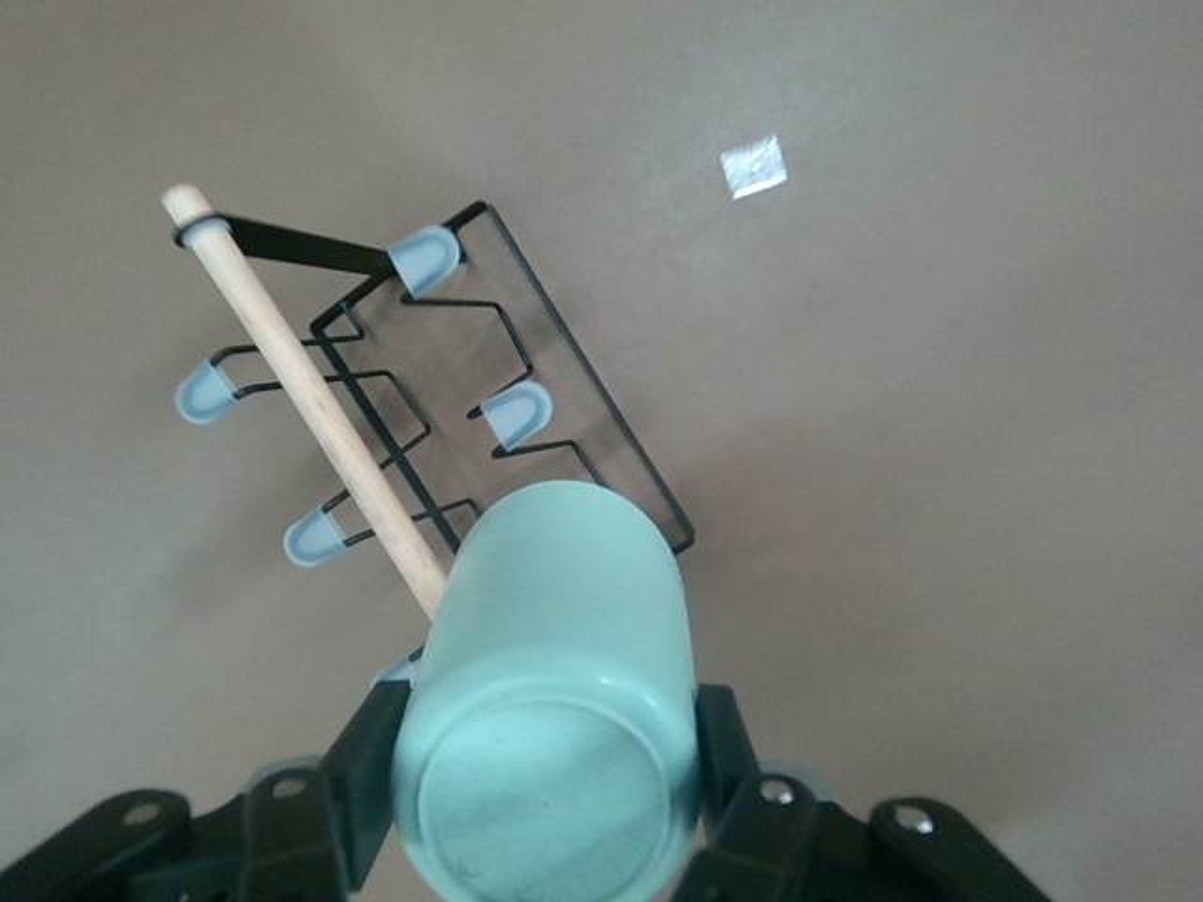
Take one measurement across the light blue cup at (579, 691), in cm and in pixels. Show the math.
True size ≈ 5.1 cm
Opposite edges: (414, 691), (692, 691)
Size in the image = 692 - 414 = 278 px
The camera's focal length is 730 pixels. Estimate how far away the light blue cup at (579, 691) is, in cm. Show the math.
Distance = focal length * true size / size in the image = 730 * 5.1 / 278 = 13.4 cm
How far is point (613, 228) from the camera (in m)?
0.401
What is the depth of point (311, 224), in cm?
42.8
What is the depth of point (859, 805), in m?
0.440
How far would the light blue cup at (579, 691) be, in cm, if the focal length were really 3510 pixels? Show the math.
Distance = focal length * true size / size in the image = 3510 * 5.1 / 278 = 64.4 cm
